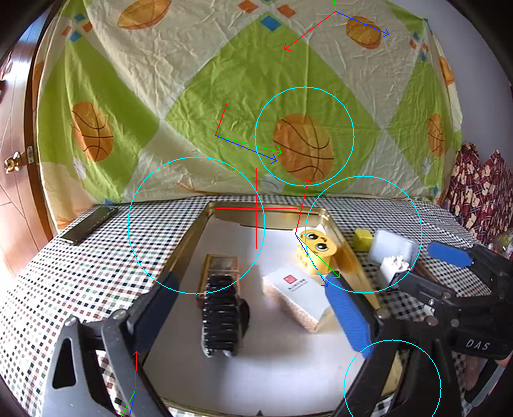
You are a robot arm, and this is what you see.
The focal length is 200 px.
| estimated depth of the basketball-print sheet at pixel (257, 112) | 0.364m |
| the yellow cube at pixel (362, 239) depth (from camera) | 0.275m |
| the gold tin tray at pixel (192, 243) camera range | 0.255m |
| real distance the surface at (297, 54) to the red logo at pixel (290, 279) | 0.441m |
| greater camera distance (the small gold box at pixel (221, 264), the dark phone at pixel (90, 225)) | the dark phone |
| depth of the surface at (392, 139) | 0.412m |
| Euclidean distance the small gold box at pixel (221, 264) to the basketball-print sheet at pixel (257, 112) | 0.312m |
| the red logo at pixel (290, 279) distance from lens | 0.191m |
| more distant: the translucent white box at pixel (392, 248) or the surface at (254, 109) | the surface at (254, 109) |
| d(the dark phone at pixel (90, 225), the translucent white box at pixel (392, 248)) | 0.569m |
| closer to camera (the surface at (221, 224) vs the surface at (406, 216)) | the surface at (221, 224) |
